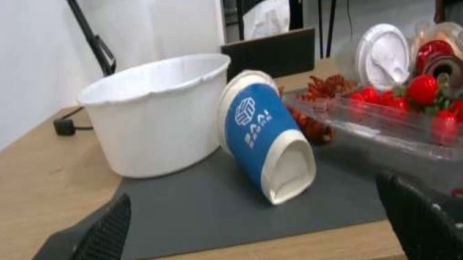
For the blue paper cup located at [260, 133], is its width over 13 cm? nope
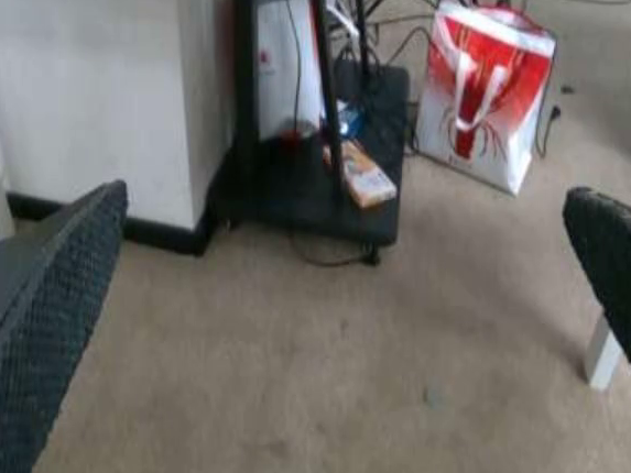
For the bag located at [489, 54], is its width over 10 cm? yep
